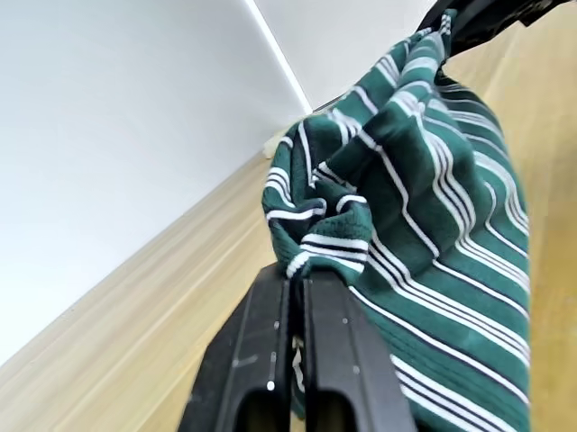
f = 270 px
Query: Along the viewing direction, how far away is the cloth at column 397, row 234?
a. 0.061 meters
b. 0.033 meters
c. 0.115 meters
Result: c
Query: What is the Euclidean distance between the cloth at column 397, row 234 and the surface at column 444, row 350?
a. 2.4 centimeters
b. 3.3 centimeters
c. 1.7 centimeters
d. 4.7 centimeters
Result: d
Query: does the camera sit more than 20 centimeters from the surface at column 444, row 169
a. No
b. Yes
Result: a
